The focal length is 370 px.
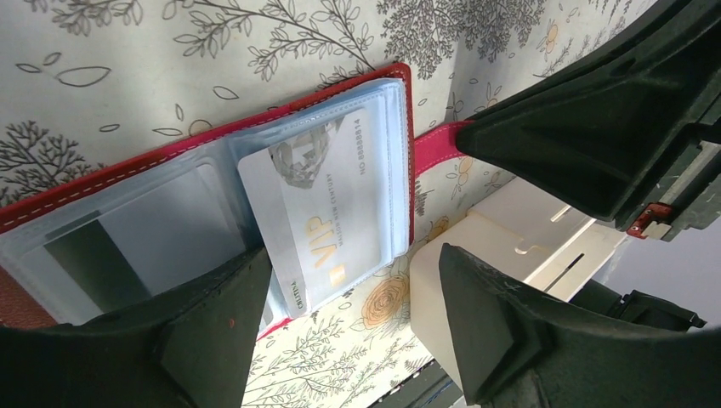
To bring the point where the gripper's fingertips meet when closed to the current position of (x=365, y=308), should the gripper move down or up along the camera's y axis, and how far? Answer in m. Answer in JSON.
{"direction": "down", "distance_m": 0.042}

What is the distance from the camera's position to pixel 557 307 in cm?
8.3

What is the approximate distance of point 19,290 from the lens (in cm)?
9.8

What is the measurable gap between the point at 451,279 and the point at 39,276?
12.6cm

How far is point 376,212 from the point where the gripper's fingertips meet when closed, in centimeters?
2.8

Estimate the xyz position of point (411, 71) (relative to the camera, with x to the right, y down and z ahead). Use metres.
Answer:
(0.021, -0.060, 0.160)

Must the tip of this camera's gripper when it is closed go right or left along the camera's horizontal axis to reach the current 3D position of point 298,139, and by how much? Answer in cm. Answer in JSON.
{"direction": "left", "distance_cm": 2.0}

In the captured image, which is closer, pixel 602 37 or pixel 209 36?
pixel 209 36

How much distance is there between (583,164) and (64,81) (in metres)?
0.188

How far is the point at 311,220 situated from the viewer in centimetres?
14.6

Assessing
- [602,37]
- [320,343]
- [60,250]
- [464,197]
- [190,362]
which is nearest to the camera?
[190,362]

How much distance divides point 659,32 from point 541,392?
0.426 feet

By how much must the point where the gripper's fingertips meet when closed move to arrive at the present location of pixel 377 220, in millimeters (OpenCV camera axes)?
(10, -13, 23)

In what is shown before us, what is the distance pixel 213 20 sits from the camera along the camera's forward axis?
10.4 cm

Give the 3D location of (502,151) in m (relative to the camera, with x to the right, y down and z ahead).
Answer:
(0.069, -0.028, 0.180)

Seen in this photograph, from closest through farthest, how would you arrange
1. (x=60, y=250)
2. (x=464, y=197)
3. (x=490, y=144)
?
(x=60, y=250) → (x=490, y=144) → (x=464, y=197)

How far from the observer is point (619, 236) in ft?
1.083

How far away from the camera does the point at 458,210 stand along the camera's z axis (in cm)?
24.0

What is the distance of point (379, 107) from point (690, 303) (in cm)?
80.5

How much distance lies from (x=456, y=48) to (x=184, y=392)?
170 millimetres

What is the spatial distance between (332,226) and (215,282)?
0.064 m

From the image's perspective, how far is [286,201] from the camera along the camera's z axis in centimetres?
13.4

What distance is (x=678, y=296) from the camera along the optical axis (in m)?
0.665

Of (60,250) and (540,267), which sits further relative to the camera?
(540,267)

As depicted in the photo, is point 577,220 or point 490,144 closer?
point 490,144

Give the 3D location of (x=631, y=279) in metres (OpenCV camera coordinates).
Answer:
(0.538, 0.143, 0.724)

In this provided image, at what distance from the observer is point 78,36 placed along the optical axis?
8.8cm
